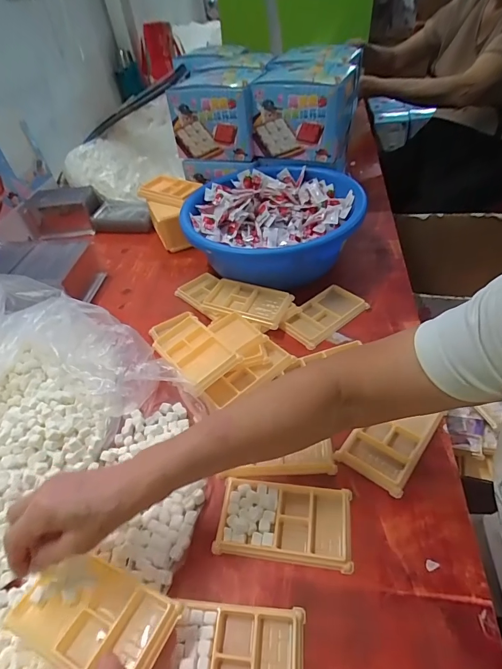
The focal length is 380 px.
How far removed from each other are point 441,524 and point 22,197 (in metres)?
1.006

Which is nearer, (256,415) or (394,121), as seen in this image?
(256,415)

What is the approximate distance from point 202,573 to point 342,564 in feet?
0.457

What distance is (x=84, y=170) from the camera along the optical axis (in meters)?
0.948

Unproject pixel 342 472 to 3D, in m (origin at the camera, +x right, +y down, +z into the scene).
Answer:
(0.104, 0.158, 0.439)

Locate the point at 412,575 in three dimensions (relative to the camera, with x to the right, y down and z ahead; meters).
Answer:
(0.153, 0.229, 0.365)

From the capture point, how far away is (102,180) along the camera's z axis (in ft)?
3.034

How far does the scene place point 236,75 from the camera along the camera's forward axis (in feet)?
2.584

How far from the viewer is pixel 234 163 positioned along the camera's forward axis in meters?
0.802

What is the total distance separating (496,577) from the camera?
18.19 inches

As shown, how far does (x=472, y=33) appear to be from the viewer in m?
1.167

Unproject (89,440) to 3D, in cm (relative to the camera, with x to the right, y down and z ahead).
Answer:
(-20.0, 13.3, 47.8)

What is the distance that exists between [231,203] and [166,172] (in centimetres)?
38.7

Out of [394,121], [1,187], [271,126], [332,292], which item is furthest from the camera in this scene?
[394,121]

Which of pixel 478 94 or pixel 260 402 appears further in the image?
pixel 478 94

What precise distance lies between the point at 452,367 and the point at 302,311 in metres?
0.356

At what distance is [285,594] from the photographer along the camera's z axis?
1.194 feet

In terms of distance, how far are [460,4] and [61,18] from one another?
45.10 inches

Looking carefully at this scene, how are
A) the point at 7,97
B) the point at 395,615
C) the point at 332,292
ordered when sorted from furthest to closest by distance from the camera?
the point at 7,97 > the point at 332,292 > the point at 395,615

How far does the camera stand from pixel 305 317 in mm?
623

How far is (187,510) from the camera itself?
0.421m

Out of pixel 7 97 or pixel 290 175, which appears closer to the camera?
pixel 290 175

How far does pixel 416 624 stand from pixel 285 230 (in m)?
0.585
